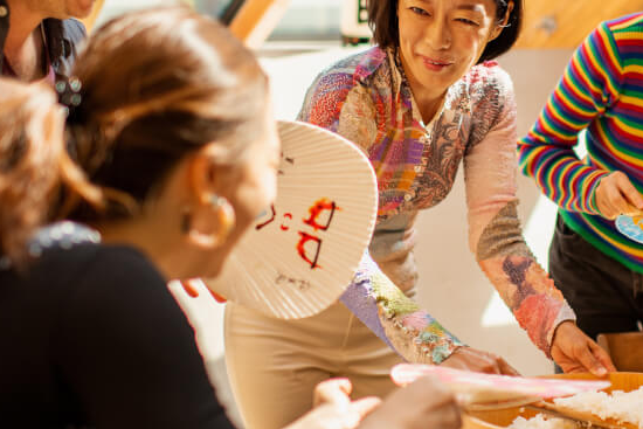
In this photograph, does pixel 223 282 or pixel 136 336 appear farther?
pixel 223 282

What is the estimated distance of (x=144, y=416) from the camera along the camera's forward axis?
0.96 metres

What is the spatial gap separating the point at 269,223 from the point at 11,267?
0.69 m

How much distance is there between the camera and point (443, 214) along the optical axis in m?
3.99

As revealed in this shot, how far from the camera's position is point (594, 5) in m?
4.04

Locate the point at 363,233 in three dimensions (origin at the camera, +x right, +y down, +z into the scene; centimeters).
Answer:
(6, 3, 161)

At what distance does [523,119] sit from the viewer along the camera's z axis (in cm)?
411

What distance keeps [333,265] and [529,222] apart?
106 inches

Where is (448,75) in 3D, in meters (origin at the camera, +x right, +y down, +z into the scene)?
(0.23, -0.26, 2.11)

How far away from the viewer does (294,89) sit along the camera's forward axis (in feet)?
12.6

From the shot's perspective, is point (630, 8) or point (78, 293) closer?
point (78, 293)

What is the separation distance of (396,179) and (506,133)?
0.87 feet

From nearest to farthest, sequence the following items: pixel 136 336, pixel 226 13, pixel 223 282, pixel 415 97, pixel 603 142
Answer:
pixel 136 336 < pixel 223 282 < pixel 415 97 < pixel 603 142 < pixel 226 13

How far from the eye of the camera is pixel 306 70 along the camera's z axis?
3.86m

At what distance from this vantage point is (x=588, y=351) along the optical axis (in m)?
1.99

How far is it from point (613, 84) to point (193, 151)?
5.44ft

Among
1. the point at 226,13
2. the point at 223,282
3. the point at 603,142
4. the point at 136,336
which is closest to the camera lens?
the point at 136,336

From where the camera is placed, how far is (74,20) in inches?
86.2

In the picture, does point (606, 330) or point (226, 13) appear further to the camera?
point (226, 13)

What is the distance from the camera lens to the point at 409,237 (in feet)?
7.83

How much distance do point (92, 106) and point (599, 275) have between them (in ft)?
5.94

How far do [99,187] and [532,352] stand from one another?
11.2ft

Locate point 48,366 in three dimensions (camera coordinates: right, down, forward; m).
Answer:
(-0.22, 0.12, 0.98)
